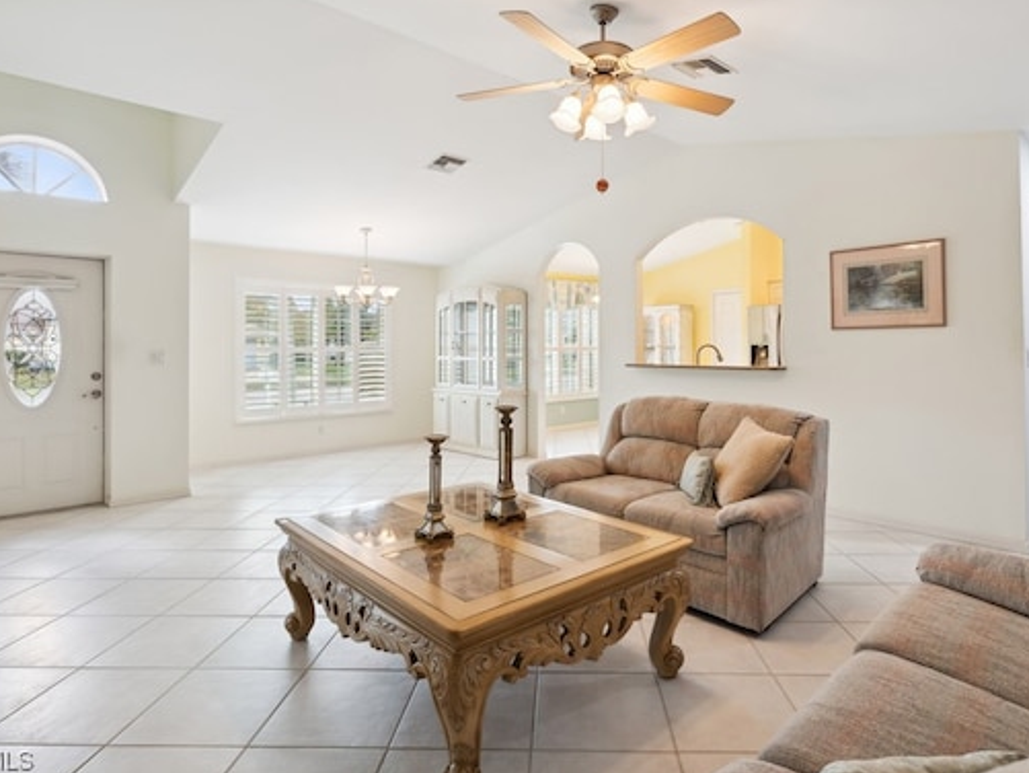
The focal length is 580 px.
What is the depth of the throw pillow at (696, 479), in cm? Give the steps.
Edges: (697, 452), (696, 505)
Real size ≈ 27.2 cm
Size in pixels = √((697 − 696)² + (505 − 452)²) = 53 px
Distance from the camera = focal length × real size ÷ size in pixels = 580 × 27.2 ÷ 53 = 297.7 cm
